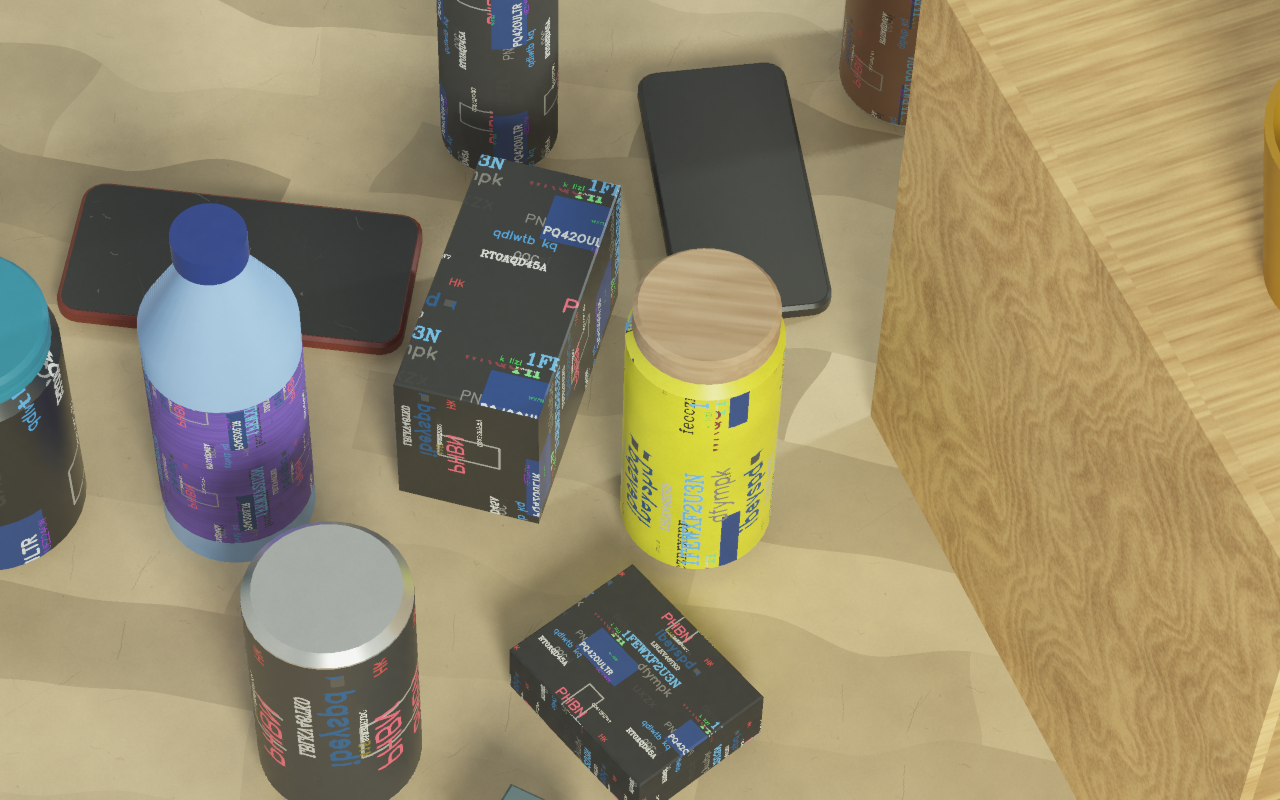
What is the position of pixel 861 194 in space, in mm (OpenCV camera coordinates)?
(100, -93, 1703)

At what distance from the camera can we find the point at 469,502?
5.240 ft

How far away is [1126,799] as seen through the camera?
1.47 m

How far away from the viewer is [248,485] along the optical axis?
1.54 m

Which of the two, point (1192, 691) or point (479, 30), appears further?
point (479, 30)

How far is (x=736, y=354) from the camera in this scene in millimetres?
1467

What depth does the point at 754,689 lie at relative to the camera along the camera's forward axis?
4.980ft

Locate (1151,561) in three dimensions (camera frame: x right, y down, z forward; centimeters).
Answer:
(18.4, 5.8, 136.2)

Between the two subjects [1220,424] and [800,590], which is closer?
[1220,424]

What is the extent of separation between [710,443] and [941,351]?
0.330 ft

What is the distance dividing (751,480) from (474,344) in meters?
0.13

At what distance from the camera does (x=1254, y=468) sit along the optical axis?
1269 millimetres

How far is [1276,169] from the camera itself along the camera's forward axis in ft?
4.09

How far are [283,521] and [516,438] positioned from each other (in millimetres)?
106

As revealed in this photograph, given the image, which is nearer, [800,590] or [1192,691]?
[1192,691]

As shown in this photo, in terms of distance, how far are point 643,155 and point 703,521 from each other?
0.757 feet

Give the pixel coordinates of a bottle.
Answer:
(226,391)

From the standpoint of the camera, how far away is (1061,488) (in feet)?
4.69
